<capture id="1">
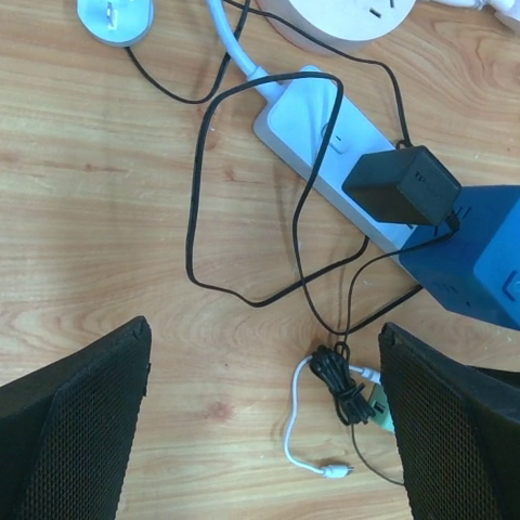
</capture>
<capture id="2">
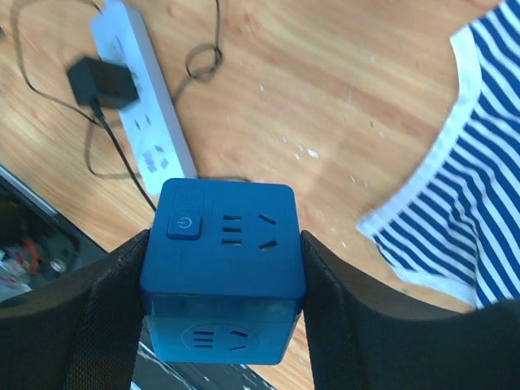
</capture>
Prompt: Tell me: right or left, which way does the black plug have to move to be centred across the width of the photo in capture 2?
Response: right

